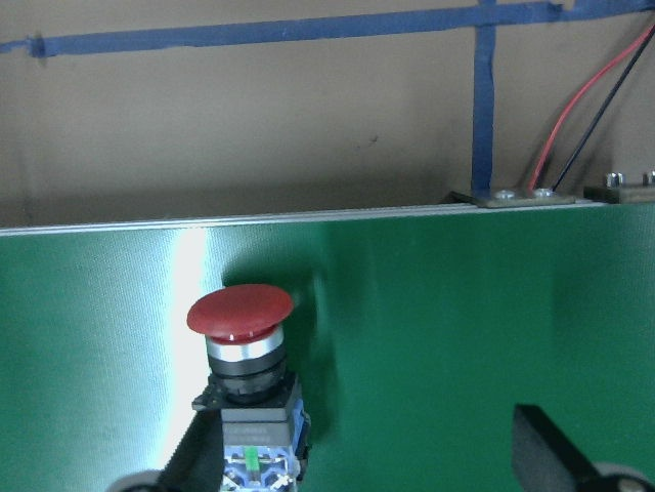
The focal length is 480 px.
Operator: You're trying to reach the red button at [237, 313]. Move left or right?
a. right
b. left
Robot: b
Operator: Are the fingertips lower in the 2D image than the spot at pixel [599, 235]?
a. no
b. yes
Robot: b
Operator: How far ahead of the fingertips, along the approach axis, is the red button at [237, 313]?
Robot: 12 millimeters
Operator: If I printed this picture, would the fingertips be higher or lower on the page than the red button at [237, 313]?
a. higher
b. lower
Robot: b
